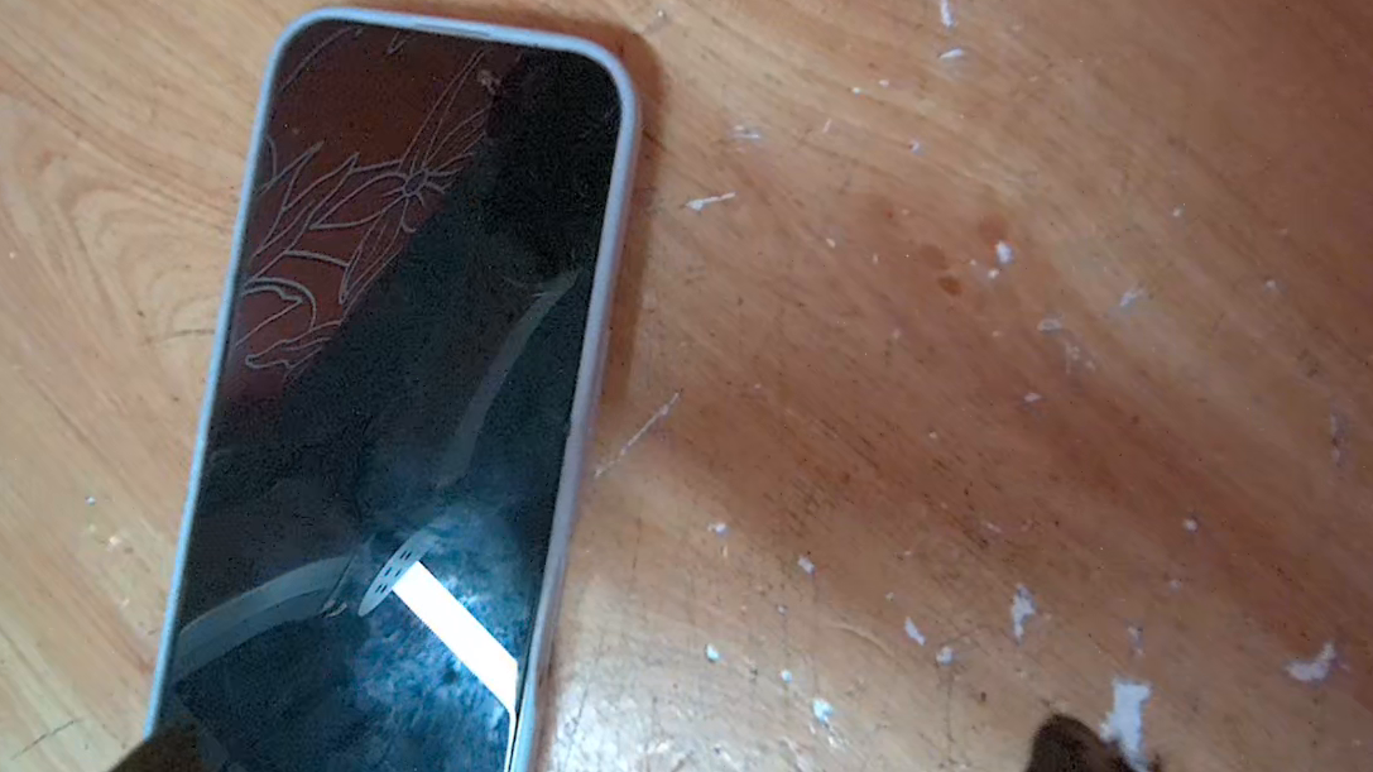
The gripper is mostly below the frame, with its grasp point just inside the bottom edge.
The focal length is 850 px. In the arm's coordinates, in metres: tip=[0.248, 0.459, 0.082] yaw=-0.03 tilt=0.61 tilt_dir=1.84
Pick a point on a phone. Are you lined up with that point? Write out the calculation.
Phone: at (406, 375)
Spot straight below the gripper: (678, 614)
Offset right in the image ≈ -0.047 m
Offset up in the image ≈ 0.042 m
Image right, in the arm's axes = (cos(yaw), sin(yaw)) = (cos(-0.03), sin(-0.03)) = (1.000, -0.030)
Image up, in the arm's axes = (-sin(yaw), cos(yaw)) = (0.030, 1.000)
Move = offset right * image right + offset up * image up = -0.047 * (1.000, -0.030) + 0.042 * (0.030, 1.000) = (-0.046, 0.043) m
Target = tip + move = (0.248, 0.459) + (-0.046, 0.043) = (0.202, 0.502) m
Distance to move = sqrt((-0.046)^2 + 0.043^2) = 0.063 m
Lined up (within 0.02 m)? 0.063 >= 0.02, so no
